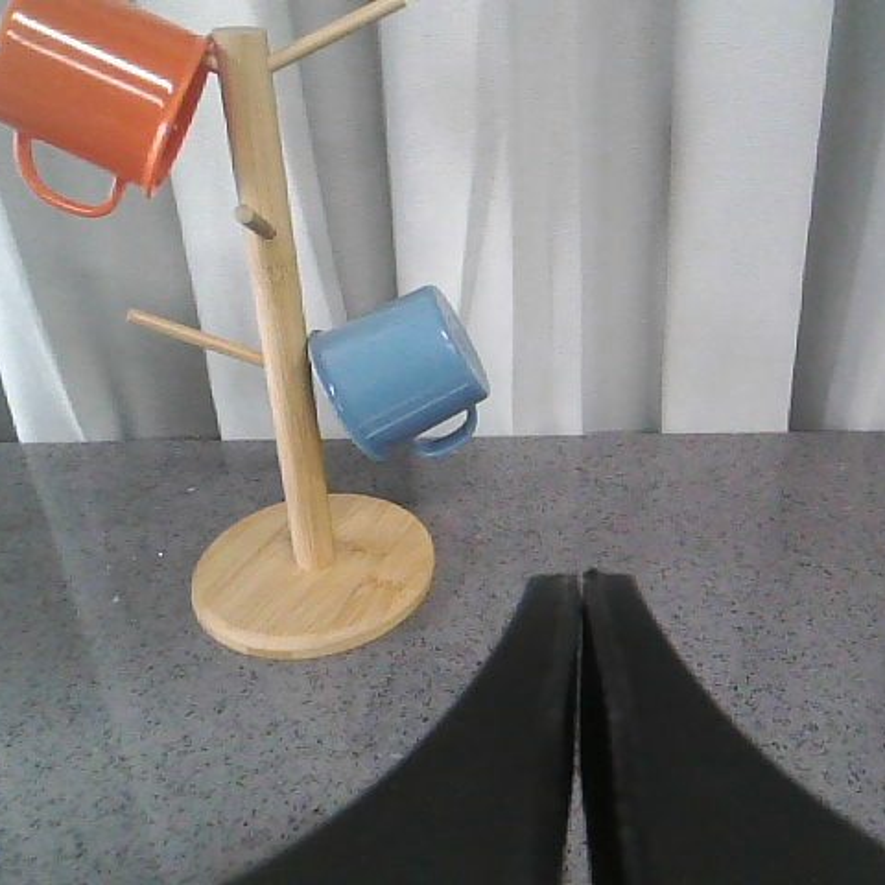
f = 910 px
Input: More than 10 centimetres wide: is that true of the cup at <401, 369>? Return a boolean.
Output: False
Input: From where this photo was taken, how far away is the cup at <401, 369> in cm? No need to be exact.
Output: Approx. 44 centimetres
